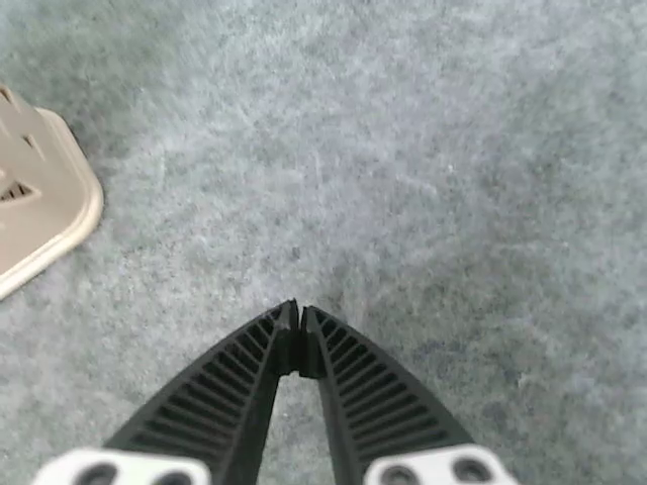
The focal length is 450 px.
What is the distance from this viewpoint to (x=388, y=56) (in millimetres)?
176

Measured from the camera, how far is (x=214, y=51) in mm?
190

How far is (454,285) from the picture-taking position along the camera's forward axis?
0.476 feet

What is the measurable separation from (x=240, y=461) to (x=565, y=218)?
120 mm

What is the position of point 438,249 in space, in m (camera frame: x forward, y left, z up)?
(0.150, -0.035, -0.002)

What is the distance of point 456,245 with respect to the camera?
0.489ft

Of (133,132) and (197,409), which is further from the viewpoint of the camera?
(133,132)

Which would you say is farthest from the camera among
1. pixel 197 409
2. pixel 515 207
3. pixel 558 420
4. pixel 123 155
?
pixel 123 155

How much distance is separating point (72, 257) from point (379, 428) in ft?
0.46

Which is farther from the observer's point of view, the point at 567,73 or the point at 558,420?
the point at 567,73

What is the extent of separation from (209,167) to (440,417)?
0.418 feet

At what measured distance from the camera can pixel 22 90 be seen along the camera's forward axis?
0.20m

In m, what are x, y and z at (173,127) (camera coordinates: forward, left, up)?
(0.182, 0.063, 0.046)

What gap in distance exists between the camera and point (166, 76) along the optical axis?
7.48 inches

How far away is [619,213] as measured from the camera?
14.3cm

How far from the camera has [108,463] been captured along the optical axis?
0.07 metres

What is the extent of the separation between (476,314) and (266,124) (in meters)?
0.10

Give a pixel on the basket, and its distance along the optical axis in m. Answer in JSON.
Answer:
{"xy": [45, 207], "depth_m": 0.155}
